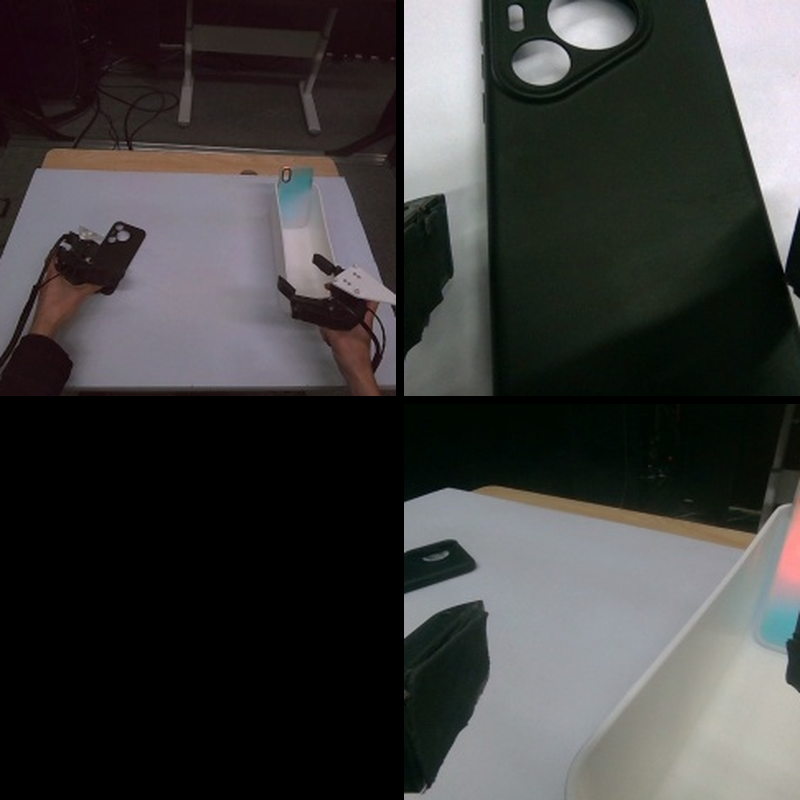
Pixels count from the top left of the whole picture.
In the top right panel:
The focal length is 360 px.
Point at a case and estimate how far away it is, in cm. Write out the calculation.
Position in the image: (632, 215)
Edge pixels: (490, 202), (762, 194)
Span in pixels = sqrt((762 - 490)^2 + (202 - 194)^2) = 272 px
Actual span ≈ 6.9 cm
Depth = focal length * actual span / span in pixels = 360 * 6.9 / 272 = 9.1 cm
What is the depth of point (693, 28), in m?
0.105
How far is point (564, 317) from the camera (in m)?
0.082
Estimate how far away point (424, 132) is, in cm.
11.1
